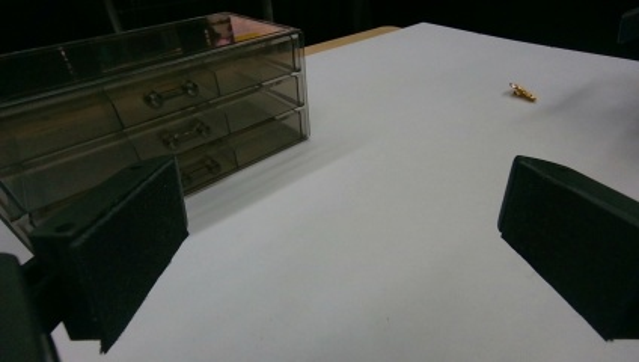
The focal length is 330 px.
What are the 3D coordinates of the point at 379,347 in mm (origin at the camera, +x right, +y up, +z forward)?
(31, -86, 169)

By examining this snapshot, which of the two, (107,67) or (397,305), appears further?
(107,67)

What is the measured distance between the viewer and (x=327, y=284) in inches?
7.89

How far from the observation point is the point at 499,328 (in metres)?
0.17

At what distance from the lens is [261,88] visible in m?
0.27

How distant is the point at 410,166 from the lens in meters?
0.29

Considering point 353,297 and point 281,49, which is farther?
point 281,49

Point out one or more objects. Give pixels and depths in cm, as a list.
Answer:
- trinket (522,92): 39.1 cm

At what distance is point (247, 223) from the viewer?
244 millimetres

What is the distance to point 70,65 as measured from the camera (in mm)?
276

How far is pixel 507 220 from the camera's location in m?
0.09

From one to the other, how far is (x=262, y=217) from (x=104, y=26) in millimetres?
1649

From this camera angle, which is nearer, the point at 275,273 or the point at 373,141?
the point at 275,273

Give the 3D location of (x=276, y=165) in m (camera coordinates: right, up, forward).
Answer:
(-0.040, 0.015, 0.303)

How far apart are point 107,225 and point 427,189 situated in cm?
24.2

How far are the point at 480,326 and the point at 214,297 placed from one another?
0.15 m

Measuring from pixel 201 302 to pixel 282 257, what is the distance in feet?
0.18

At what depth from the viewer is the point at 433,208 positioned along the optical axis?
24.9cm
